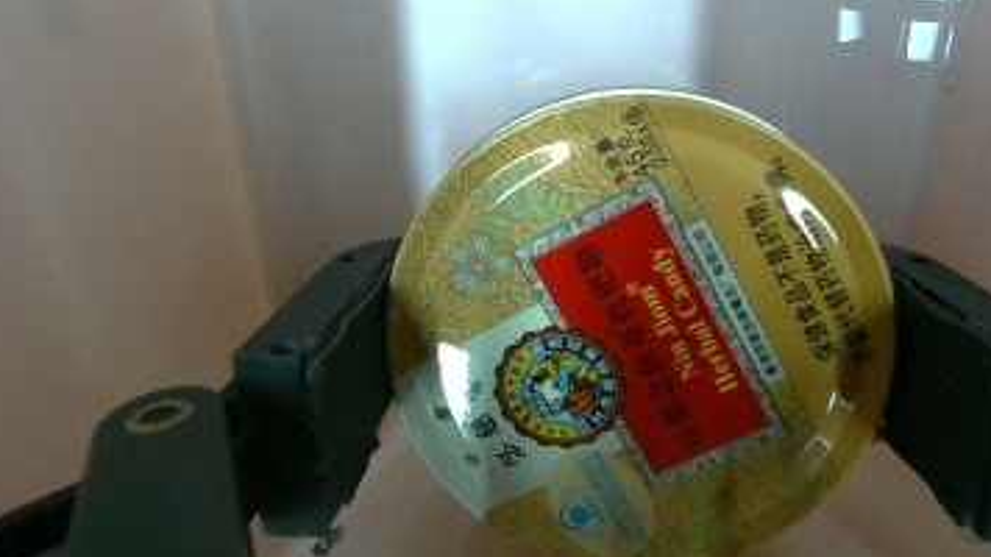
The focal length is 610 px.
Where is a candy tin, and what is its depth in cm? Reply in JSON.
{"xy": [641, 307], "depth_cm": 7.0}
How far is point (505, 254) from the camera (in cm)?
7.0
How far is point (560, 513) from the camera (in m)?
0.077
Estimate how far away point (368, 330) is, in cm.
7.4
